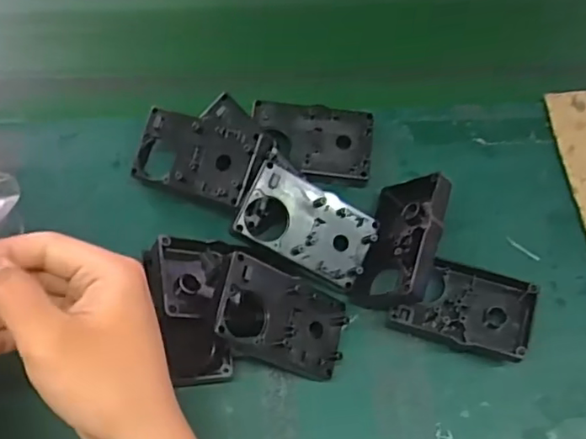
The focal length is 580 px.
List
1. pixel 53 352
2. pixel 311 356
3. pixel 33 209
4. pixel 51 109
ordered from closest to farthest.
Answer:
pixel 53 352 < pixel 311 356 < pixel 33 209 < pixel 51 109

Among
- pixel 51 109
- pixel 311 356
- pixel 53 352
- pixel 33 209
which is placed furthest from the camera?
pixel 51 109

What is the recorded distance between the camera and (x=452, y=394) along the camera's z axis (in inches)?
16.49

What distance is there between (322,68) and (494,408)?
0.332 metres

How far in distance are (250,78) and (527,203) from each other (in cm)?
26.4

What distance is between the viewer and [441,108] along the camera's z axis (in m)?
0.540

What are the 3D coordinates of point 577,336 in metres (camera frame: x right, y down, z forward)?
(0.220, 0.092, 0.446)

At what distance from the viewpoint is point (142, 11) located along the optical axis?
0.584 m

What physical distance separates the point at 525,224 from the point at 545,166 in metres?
0.060

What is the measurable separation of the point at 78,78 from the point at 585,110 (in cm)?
45.8

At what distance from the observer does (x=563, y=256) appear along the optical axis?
0.477 m

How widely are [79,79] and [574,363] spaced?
48.1cm

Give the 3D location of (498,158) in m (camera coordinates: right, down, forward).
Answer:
(0.176, -0.050, 0.513)

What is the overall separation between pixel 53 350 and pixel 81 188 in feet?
0.782

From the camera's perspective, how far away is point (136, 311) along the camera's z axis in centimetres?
28.8

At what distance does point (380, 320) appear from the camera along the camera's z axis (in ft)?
1.444

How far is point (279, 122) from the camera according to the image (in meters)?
0.492

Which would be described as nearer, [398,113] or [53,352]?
[53,352]

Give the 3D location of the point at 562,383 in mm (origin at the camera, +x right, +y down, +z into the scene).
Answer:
(199, 122, 423)

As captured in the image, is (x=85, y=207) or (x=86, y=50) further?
(x=86, y=50)

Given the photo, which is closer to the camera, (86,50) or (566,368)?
(566,368)

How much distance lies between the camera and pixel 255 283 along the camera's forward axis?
38.4 centimetres

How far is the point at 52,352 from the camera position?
259 mm
